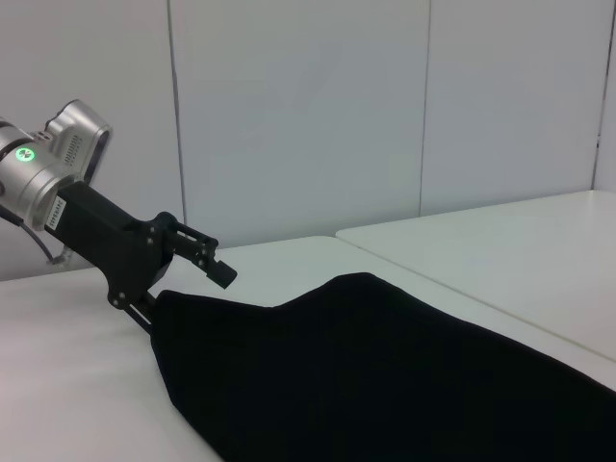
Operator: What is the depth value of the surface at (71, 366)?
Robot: 479 millimetres
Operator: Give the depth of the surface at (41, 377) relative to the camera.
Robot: 462 millimetres
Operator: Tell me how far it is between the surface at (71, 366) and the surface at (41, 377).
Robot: 24 millimetres
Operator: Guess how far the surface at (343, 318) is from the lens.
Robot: 538 millimetres
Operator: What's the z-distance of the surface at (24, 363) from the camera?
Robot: 485 millimetres
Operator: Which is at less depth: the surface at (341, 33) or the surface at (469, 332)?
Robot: the surface at (469, 332)
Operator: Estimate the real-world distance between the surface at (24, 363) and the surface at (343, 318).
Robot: 272 millimetres
